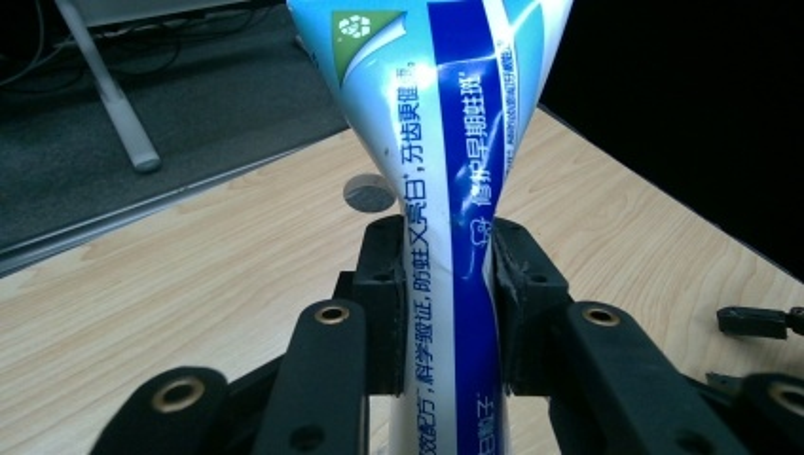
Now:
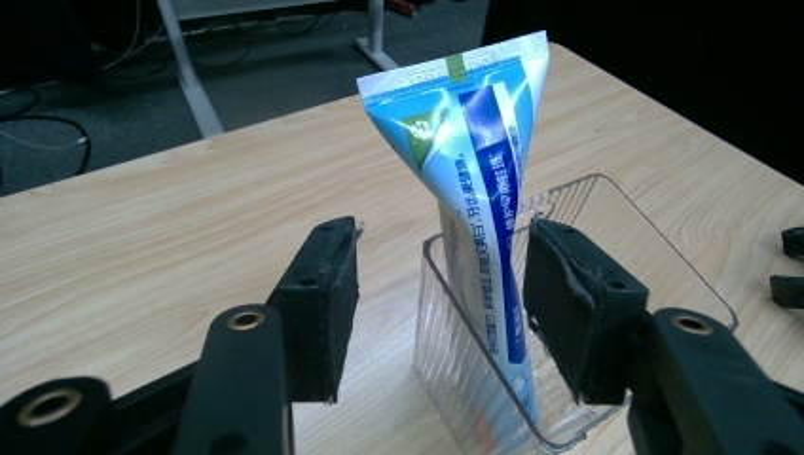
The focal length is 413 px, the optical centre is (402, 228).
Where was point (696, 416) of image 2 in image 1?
on the gripper
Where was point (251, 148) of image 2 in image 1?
[139, 253]
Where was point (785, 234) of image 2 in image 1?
[720, 313]
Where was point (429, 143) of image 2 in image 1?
moved
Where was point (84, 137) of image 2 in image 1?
out of view
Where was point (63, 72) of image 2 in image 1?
out of view
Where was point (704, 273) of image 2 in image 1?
hidden
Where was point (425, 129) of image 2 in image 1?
moved
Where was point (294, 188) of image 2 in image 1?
[190, 306]
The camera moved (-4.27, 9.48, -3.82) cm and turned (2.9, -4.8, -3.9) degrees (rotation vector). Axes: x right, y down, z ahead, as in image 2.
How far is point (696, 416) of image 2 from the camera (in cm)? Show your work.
Match in image 1: it moves with the camera, so can't triangulate
Depth by eye ≈ 5.1 cm
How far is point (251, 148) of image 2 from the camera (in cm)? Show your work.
Match in image 1: (139, 253)
Lens distortion: small
Without the rotation = (139, 253) rotated by (-2.9, 4.8, 3.9) degrees = (183, 256)
Parallax in y = 256 - 148 = 108 px
Pixels from centre = 256 - 228 = 28 px
Depth = (focal length · move down - pixels from centre · move ahead) / parallax = (413 · 9.48 - 28 · (-3.82)) / 108 = (3915.24 - (-106.96)) / 108 = 4022.2 / 108 = 37.2 cm
